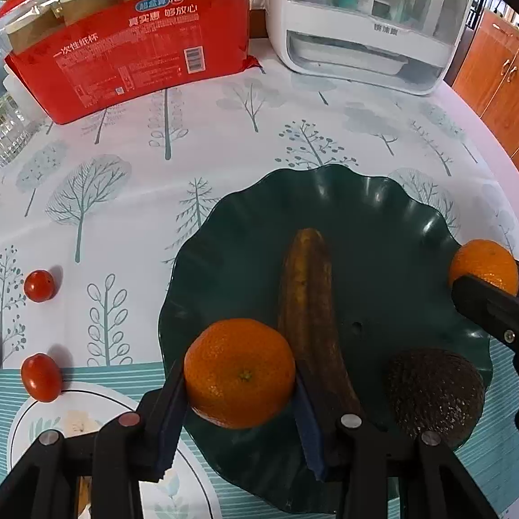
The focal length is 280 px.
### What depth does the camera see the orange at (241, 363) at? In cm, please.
Roughly 9.6 centimetres

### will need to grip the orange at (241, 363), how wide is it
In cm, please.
Roughly 4.2 centimetres

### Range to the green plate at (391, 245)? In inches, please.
Roughly 7.2 inches

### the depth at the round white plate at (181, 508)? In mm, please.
Roughly 149 millimetres

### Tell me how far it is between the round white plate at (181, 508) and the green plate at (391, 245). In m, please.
Roughly 0.244 metres

